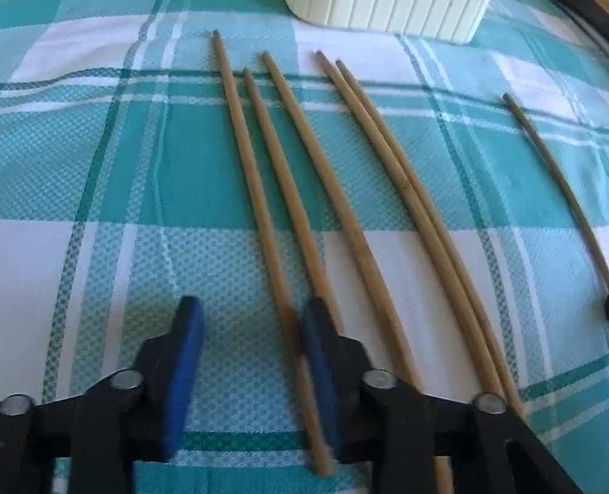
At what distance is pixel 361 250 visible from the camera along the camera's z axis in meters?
0.144

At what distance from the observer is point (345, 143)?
174 mm

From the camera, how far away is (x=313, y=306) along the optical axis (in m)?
0.118

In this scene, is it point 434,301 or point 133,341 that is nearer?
point 133,341

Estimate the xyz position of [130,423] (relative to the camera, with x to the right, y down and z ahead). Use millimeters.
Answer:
(-33, 36, 64)

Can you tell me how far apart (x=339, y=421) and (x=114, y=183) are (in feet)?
0.414

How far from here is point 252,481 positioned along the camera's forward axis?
0.337 feet

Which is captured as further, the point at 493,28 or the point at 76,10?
the point at 493,28

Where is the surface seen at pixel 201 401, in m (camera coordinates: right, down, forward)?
(-0.032, 0.051, 0.112)

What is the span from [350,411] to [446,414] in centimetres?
2.3

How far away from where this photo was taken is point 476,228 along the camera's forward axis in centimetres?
16.5

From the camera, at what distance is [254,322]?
12.8cm

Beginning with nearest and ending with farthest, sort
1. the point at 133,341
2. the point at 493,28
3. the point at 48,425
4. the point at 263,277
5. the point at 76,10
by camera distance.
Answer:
the point at 48,425, the point at 133,341, the point at 263,277, the point at 76,10, the point at 493,28

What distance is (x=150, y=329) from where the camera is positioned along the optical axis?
4.67 inches

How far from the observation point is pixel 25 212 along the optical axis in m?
0.125

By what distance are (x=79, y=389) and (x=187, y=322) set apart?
4.9 centimetres

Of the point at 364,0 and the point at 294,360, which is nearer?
the point at 294,360

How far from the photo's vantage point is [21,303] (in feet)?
0.360

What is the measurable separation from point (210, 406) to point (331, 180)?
101 millimetres

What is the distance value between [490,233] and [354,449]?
132 mm

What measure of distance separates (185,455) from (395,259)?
0.106 m

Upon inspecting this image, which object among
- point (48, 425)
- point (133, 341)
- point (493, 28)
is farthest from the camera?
point (493, 28)

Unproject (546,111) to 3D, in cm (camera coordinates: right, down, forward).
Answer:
(19.4, -9.8, 23.6)
